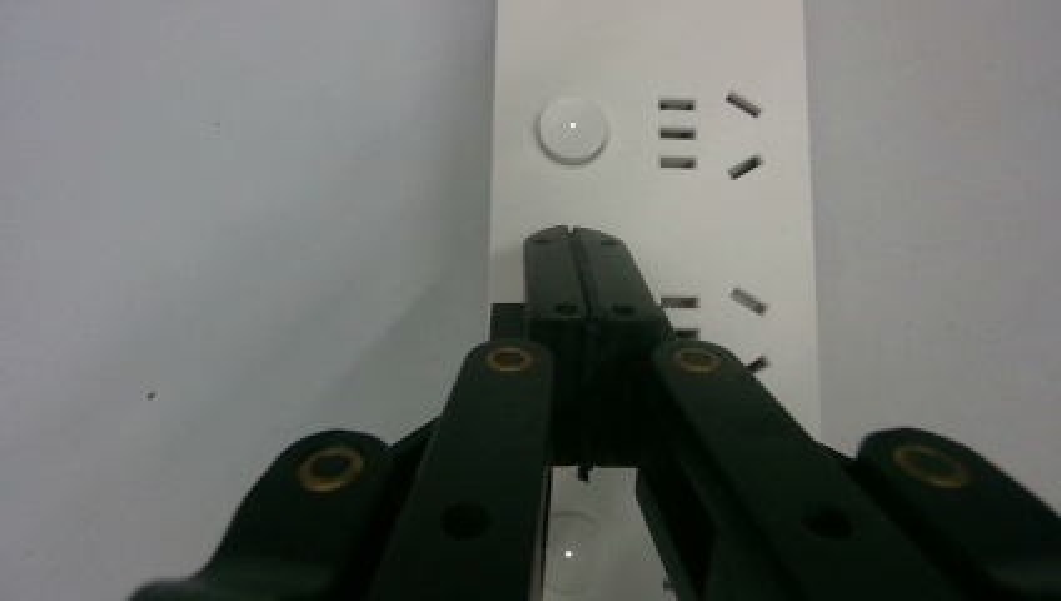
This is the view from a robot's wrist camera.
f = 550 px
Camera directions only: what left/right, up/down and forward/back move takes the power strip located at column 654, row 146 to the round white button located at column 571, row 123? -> left by 1.8 centimetres, up by 0.4 centimetres, back by 0.1 centimetres
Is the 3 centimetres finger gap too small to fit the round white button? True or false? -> false
